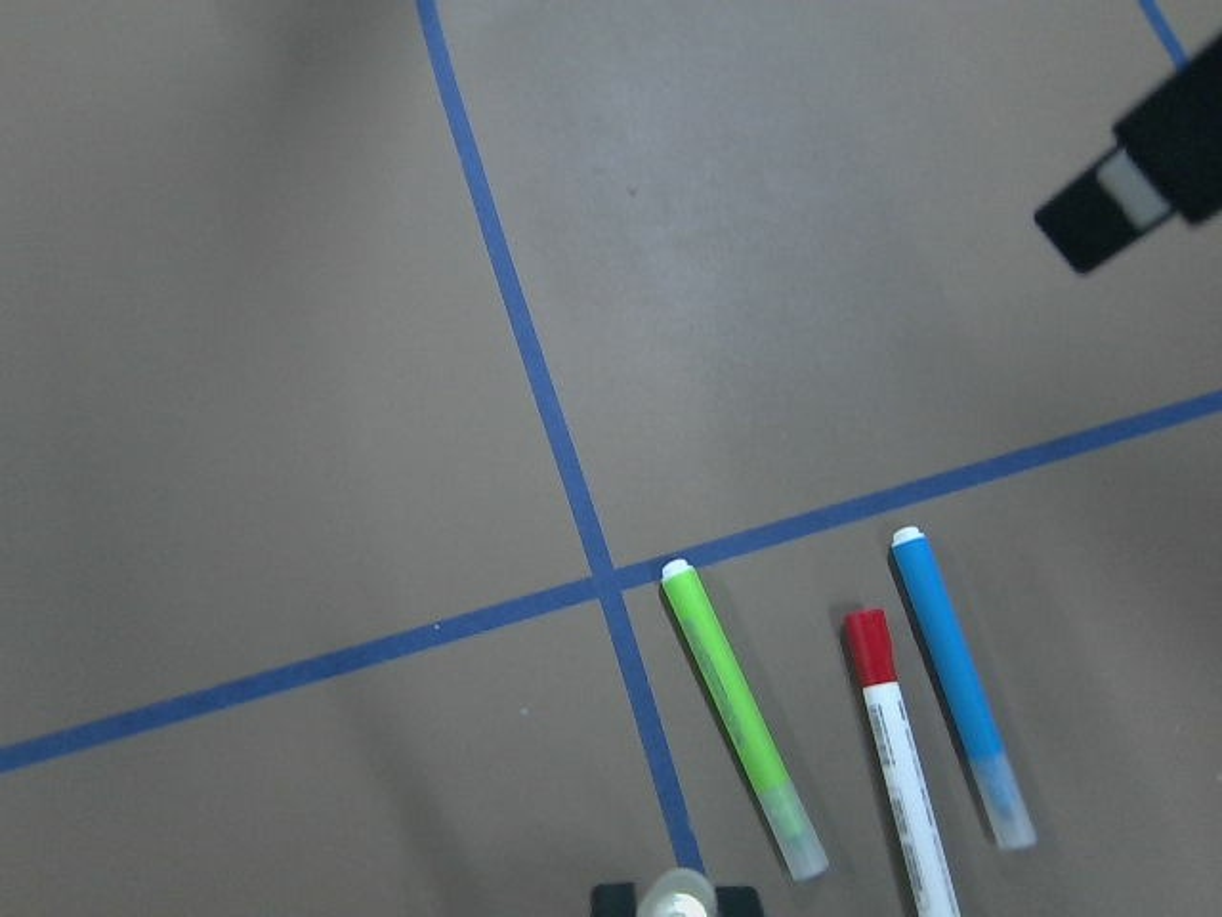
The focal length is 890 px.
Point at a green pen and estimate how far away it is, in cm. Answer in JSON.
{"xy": [791, 826], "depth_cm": 35.1}
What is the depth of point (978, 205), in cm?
45.9
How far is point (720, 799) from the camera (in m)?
0.363
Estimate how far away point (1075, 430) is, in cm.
42.1
